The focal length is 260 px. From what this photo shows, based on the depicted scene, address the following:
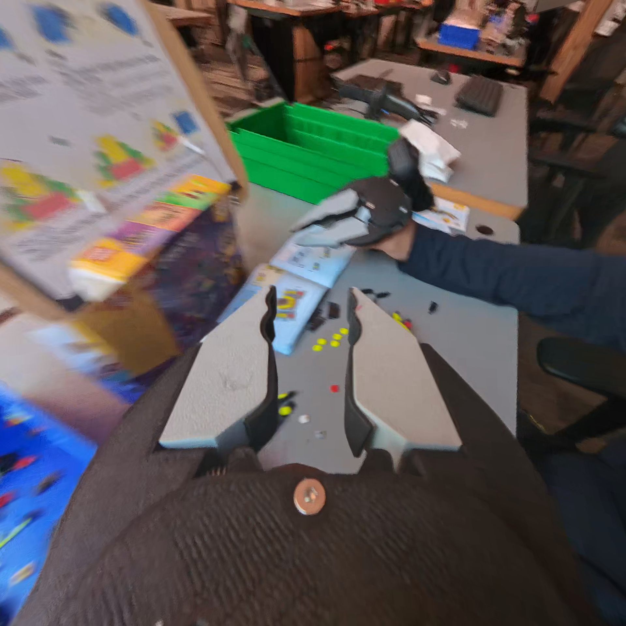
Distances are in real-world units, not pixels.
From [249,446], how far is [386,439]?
3.6 centimetres

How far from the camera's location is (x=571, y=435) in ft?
1.78

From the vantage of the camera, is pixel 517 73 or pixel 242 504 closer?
pixel 242 504

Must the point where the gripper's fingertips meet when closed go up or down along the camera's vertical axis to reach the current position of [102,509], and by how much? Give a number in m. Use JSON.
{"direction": "down", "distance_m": 0.053}

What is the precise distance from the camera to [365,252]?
45.4 centimetres

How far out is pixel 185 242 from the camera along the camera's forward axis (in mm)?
245

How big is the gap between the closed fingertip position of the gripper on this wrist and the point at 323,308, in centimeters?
21.9

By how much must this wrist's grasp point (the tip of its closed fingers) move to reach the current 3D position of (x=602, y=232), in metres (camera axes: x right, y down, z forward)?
(0.962, -0.253, 0.721)

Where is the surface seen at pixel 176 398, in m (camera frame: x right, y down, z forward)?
(-0.038, 0.024, 0.073)

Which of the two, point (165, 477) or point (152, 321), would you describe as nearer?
point (165, 477)

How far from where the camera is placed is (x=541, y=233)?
40.22 inches

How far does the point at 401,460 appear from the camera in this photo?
0.212 ft

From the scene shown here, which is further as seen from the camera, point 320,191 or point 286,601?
point 320,191

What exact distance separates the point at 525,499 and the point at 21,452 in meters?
0.37

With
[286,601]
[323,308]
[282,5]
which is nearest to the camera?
[286,601]

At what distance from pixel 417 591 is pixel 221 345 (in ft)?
0.25

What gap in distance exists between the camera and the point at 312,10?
237.8cm

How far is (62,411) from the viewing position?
0.26 metres

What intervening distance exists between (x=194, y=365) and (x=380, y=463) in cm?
6.1

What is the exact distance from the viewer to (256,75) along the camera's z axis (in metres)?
3.14

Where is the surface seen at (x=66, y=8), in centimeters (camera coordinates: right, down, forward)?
(-22.7, -28.0, 24.2)

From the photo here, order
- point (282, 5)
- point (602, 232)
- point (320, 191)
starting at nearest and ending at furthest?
1. point (320, 191)
2. point (602, 232)
3. point (282, 5)

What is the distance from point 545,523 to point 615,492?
12.97 inches

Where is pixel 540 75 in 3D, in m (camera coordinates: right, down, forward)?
(1.874, -1.955, 2.162)

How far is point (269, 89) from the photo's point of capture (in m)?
2.91

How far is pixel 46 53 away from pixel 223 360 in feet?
1.15

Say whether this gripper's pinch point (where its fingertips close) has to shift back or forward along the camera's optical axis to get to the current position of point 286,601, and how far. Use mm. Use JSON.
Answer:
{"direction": "back", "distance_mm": 114}
